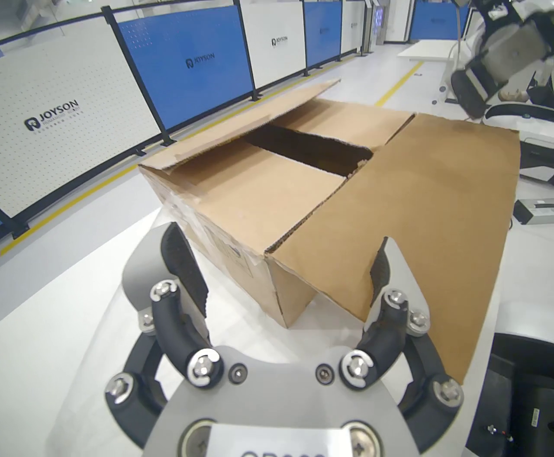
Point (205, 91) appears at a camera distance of 2.37m.
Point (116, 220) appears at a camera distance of 1.43m.
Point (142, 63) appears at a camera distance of 1.79m.
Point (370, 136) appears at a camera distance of 0.25m.
